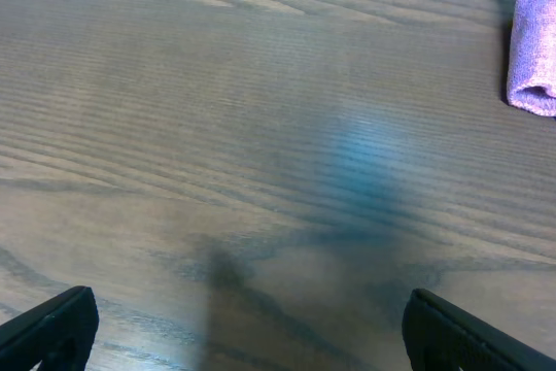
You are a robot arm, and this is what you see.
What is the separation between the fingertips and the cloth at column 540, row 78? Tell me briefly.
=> The cloth sits 24.3 cm from the gripper's fingertips.
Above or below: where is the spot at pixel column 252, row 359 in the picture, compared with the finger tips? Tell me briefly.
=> The spot at pixel column 252, row 359 appears below the finger tips in the picture.
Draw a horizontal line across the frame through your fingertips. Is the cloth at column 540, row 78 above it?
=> Yes.
